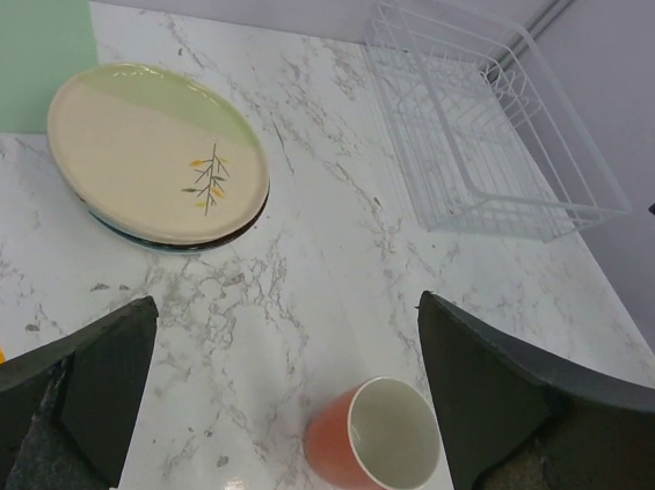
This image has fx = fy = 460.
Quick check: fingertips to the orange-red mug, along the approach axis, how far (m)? 0.041
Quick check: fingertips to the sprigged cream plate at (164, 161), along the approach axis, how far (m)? 0.266
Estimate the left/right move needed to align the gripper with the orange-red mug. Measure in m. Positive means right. +0.073
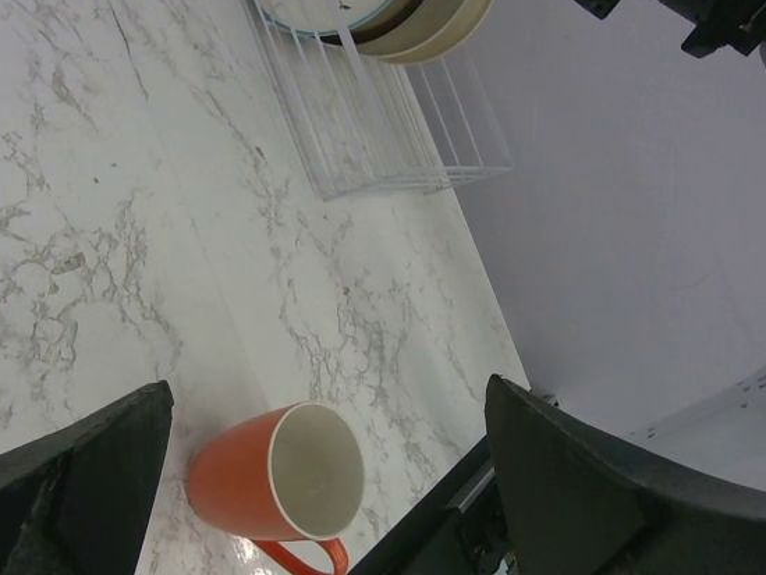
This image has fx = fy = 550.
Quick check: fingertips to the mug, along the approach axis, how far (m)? 0.052
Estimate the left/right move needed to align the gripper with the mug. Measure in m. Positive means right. -0.051
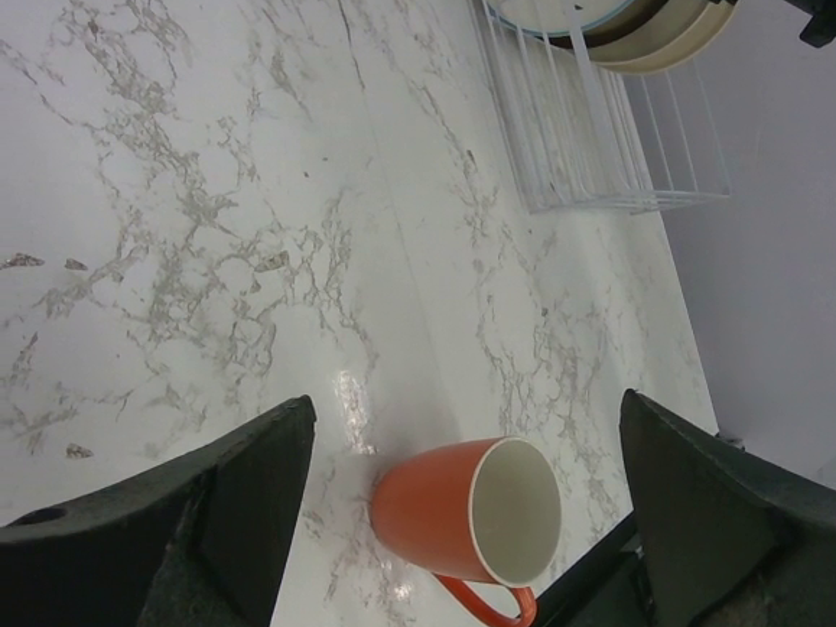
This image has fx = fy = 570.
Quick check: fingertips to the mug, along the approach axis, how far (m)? 0.036
